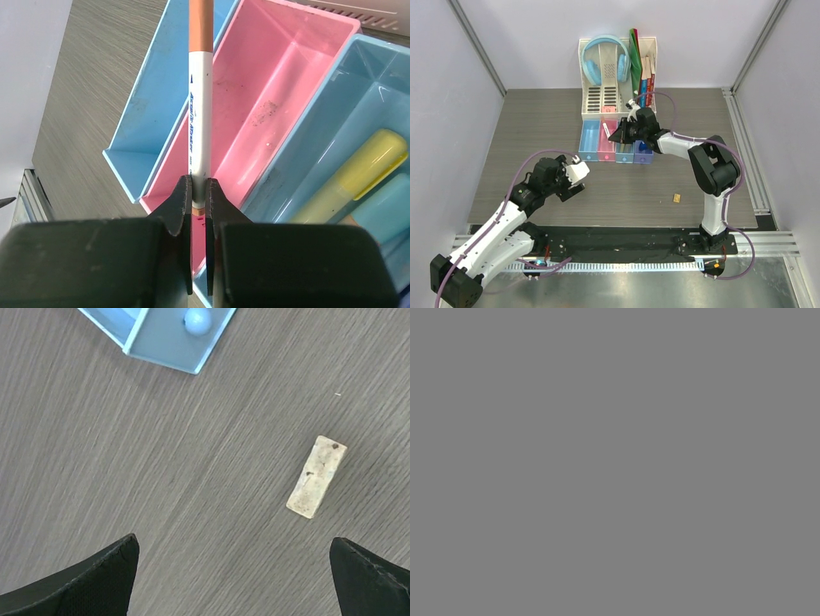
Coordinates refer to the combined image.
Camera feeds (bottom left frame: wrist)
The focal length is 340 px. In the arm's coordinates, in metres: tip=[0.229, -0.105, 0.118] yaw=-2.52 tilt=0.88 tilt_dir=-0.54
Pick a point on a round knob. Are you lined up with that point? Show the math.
Round knob: at (197, 317)
Going straight down, the gripper lands at: (297, 514)
Gap right in the image ≈ -0.056 m
Gap up in the image ≈ 0.126 m
Image right, in the arm's axes = (cos(yaw), sin(yaw)) = (cos(-2.52), sin(-2.52)) = (-0.813, -0.582)
Image up, in the arm's axes = (-sin(yaw), cos(yaw)) = (0.582, -0.813)
Move = gap right × image right + gap up × image up = -0.056 × (-0.813, -0.582) + 0.126 × (0.582, -0.813) = (0.119, -0.070) m
Target = tip + move = (0.229, -0.105) + (0.119, -0.070) = (0.348, -0.175) m
Distance to move = √(0.119² + (-0.070)²) = 0.138 m
Lined up (within 0.02 m)? 0.138 ≥ 0.02, so no
